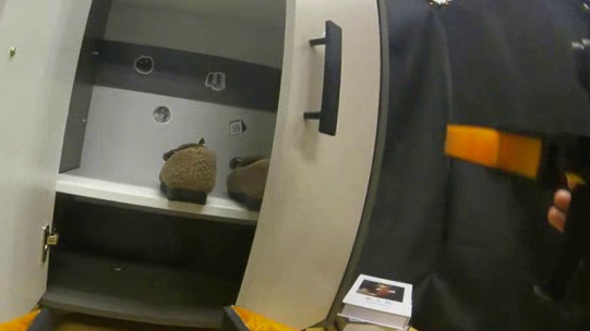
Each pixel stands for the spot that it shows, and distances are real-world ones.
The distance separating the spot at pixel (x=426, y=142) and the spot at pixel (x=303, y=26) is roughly one hundred eight centimetres.
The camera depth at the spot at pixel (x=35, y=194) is thirty-three centimetres.
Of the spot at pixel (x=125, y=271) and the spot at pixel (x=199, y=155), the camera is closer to the spot at pixel (x=199, y=155).
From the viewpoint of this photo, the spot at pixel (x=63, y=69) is thirty-six centimetres away.
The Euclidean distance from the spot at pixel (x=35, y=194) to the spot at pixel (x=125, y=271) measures thirty-three centimetres.
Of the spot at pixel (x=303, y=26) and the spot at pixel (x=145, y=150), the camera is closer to the spot at pixel (x=303, y=26).
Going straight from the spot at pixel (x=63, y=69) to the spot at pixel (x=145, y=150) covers thirty-six centimetres.
